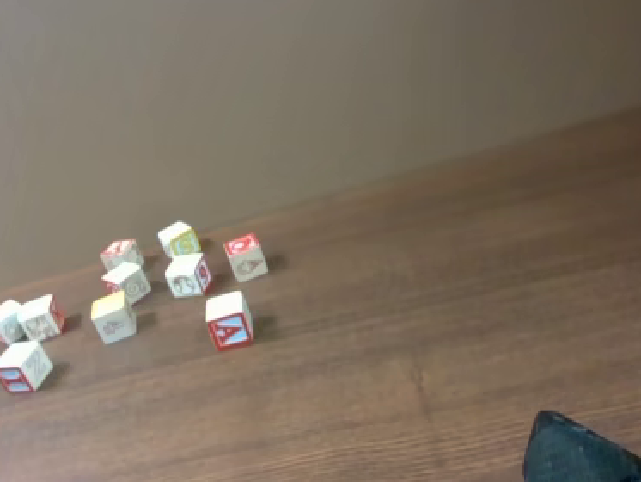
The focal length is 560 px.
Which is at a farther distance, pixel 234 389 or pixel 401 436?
pixel 234 389

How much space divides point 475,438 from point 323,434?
3.31 inches

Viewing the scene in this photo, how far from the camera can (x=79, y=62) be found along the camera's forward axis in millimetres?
534

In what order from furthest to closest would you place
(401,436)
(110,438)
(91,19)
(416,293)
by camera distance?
(91,19), (416,293), (110,438), (401,436)

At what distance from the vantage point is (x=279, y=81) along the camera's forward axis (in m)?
0.570

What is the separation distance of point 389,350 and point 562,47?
395mm

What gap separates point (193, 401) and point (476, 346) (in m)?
0.193

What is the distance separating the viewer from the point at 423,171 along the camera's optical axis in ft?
2.047

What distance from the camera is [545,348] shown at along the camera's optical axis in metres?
0.355

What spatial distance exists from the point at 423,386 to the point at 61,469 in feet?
0.793

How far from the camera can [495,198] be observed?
53.2 cm

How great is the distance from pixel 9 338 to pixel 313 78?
0.397 metres

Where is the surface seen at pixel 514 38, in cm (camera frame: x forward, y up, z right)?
(58.2, 20.4, 19.4)

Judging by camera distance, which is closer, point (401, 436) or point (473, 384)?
point (401, 436)

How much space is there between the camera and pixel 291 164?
2.012ft

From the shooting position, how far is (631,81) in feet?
2.027

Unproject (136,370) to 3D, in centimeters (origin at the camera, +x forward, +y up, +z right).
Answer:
(42.8, -10.3, -14.5)

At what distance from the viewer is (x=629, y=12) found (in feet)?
1.920

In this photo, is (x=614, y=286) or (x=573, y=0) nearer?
(x=614, y=286)

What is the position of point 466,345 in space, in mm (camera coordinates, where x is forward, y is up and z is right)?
(373, -67, 93)

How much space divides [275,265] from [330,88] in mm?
198

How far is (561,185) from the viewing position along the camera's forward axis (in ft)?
1.723

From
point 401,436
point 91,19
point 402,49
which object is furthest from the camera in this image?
point 402,49
